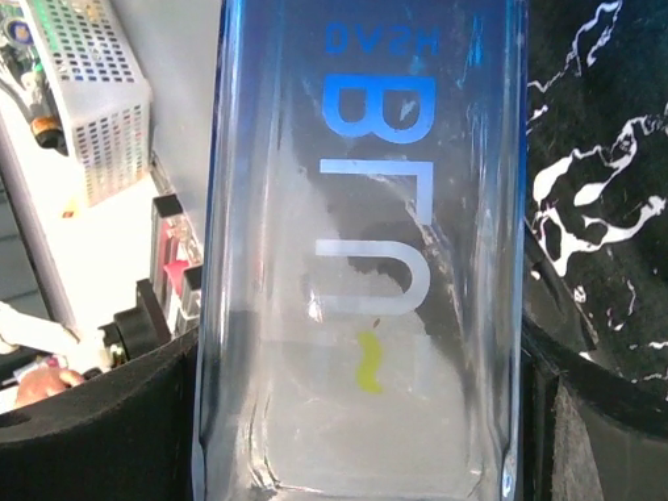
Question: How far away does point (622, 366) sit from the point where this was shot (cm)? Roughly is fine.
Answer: 21

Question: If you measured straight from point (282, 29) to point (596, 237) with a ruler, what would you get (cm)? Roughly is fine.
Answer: 15

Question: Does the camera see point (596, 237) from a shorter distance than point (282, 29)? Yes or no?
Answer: No.

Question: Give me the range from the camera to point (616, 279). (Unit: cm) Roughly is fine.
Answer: 20

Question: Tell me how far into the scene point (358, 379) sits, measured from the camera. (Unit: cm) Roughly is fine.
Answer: 10

